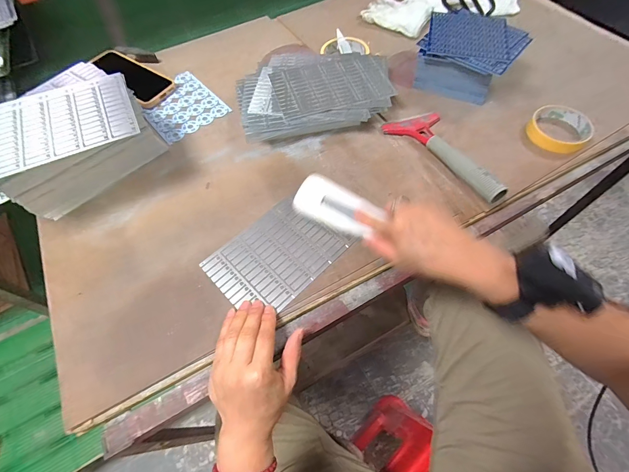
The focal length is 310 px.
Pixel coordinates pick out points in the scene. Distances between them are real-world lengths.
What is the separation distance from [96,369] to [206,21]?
2.882ft

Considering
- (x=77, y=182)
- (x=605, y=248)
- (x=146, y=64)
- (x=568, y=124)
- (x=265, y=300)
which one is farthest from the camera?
(x=605, y=248)

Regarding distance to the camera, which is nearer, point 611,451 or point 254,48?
point 611,451

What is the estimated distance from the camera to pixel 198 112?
0.553 m

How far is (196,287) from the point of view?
38.7 centimetres

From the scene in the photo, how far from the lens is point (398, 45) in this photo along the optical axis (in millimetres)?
632

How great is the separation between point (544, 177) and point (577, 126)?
4.66 inches

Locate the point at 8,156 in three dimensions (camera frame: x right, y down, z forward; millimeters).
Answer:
(-355, -92, 358)

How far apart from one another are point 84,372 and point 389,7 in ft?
2.790

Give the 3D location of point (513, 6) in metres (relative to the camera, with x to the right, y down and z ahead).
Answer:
(0.440, -0.508, 0.683)

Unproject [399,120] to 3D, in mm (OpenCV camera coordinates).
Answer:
(145, -195, 524)

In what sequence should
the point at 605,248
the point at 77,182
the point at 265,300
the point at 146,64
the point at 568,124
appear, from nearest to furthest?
the point at 265,300 < the point at 77,182 < the point at 568,124 < the point at 146,64 < the point at 605,248

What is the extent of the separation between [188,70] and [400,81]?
426mm

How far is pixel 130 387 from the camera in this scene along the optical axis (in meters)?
0.332

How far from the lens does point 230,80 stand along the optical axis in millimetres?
620

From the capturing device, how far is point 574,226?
130.6cm

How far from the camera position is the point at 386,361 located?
1.046 metres

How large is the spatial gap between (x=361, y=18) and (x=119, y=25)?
0.650 meters

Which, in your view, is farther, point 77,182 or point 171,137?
point 171,137

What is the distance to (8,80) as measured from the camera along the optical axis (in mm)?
677

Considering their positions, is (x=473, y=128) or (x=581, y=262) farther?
(x=581, y=262)

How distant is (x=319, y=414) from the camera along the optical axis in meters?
0.985

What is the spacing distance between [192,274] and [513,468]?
469 millimetres
